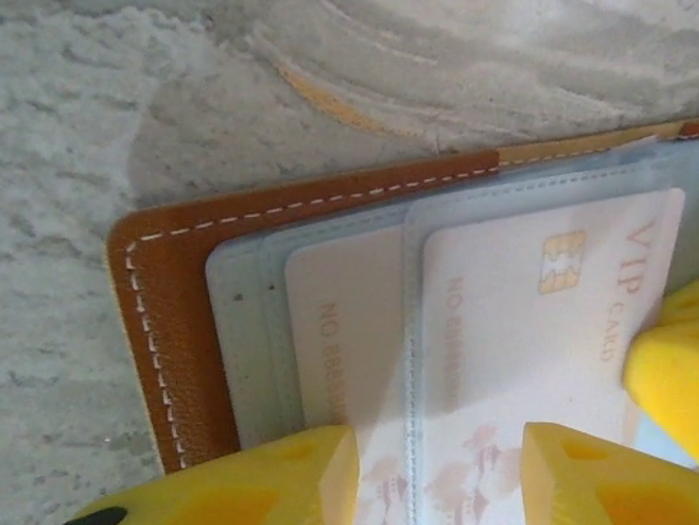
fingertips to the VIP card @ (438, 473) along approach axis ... 0.9 cm
